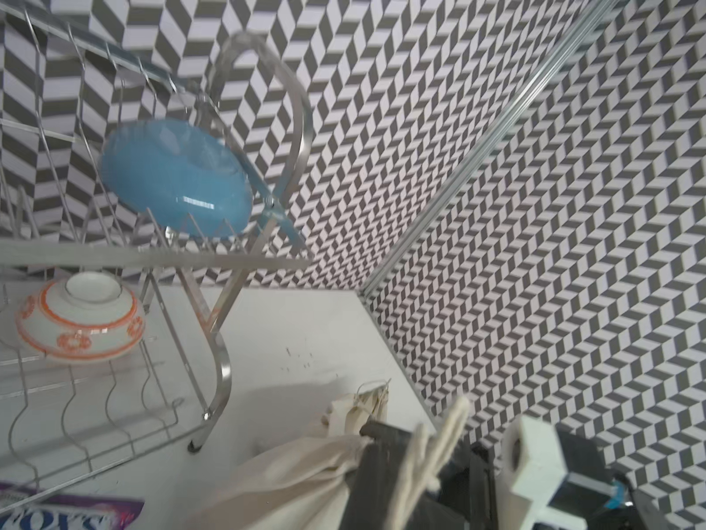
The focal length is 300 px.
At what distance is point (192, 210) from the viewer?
0.778 feet

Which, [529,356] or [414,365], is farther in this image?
[414,365]

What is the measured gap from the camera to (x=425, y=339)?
82.0 cm

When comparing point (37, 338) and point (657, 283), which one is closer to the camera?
point (37, 338)

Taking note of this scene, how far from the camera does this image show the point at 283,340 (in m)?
0.633

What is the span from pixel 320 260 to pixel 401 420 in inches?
16.37

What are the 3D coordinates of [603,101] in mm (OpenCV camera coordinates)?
(503, -308, 594)

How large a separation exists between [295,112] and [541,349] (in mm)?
678

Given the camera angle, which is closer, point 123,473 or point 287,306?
point 123,473

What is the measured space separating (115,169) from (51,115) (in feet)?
0.705

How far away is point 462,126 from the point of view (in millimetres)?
662

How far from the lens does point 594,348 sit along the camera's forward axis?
0.583 m

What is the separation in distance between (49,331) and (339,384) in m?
0.479

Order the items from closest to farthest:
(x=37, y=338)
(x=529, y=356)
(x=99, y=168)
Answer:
1. (x=99, y=168)
2. (x=37, y=338)
3. (x=529, y=356)

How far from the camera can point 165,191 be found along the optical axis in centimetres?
22.6

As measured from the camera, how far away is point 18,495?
0.935 ft

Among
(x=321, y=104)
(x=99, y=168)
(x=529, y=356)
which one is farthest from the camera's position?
(x=529, y=356)

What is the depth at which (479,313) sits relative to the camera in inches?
28.93

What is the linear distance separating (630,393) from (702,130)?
1.499 ft

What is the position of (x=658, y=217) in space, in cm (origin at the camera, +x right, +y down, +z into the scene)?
(56.0, -8.1, 53.1)

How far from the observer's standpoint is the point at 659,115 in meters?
0.538

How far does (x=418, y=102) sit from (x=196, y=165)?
448mm

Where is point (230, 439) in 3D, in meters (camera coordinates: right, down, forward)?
(-0.181, 0.244, 0.435)
